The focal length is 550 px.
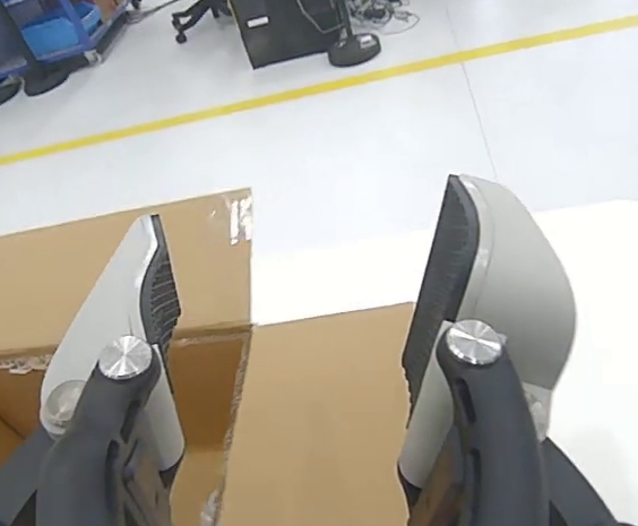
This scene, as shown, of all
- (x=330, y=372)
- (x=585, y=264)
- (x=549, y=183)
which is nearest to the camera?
(x=330, y=372)

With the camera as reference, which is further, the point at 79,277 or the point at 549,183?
the point at 549,183

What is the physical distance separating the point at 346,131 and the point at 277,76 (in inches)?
27.54

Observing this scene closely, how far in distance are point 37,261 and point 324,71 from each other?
7.018 ft

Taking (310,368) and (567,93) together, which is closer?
(310,368)

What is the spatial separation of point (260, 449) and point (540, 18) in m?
2.392

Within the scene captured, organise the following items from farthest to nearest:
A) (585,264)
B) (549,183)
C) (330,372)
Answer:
(549,183)
(585,264)
(330,372)

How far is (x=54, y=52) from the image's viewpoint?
10.754ft

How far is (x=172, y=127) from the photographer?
244.4 cm

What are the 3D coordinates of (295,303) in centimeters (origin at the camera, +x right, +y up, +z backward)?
(-2.9, -5.1, -63.1)

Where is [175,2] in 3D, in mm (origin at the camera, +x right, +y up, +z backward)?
(-1089, 1902, -3846)

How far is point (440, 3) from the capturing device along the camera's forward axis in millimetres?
2594

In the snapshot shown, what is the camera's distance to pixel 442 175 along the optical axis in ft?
5.605

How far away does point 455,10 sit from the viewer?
2.490m

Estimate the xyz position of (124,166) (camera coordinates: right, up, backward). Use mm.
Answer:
(-843, 384, -2295)

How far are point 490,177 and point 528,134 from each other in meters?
0.233

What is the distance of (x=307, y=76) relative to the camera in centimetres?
244.6

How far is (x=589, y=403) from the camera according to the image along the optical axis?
1.554ft

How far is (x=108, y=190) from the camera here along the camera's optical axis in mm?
2198

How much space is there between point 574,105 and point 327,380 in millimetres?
1738

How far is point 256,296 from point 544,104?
5.034 ft

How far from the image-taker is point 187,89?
268.7 centimetres

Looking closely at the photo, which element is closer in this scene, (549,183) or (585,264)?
(585,264)
